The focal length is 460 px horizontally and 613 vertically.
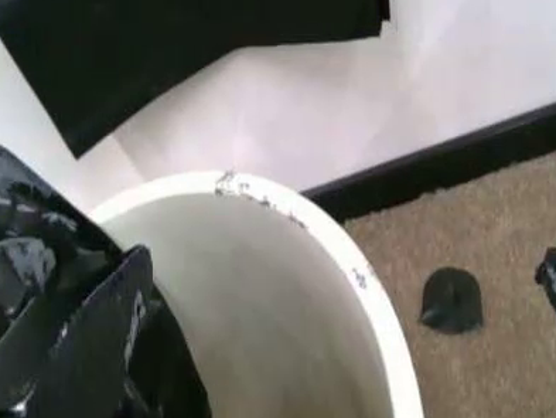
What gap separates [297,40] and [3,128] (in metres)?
0.308

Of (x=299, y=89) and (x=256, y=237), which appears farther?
(x=299, y=89)

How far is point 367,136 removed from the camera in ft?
1.697

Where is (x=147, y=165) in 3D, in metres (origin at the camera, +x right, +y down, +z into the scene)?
(-0.143, -0.036, 0.519)

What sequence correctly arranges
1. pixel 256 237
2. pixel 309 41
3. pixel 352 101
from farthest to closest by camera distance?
1. pixel 352 101
2. pixel 309 41
3. pixel 256 237

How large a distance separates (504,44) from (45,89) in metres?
0.433

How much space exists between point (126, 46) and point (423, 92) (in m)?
0.296

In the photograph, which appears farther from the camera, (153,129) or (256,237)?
(153,129)

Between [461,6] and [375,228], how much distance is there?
0.206 meters

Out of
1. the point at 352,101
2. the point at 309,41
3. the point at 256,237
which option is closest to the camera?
the point at 256,237

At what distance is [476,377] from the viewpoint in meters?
0.431

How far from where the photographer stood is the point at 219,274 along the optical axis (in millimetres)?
291

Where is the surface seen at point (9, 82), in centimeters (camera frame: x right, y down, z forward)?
(-25.6, -8.9, 45.6)

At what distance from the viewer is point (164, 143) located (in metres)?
0.505

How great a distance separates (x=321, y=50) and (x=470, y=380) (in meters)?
0.280

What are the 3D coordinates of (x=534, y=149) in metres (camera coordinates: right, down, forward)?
(0.300, -0.052, 0.532)

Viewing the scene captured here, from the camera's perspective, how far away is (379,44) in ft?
1.511

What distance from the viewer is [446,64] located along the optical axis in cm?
47.5

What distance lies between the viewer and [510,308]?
1.496 ft

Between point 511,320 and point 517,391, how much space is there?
2.25 inches

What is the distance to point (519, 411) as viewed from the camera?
40.3 cm

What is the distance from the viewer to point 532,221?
49.8 cm

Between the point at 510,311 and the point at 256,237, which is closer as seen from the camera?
the point at 256,237
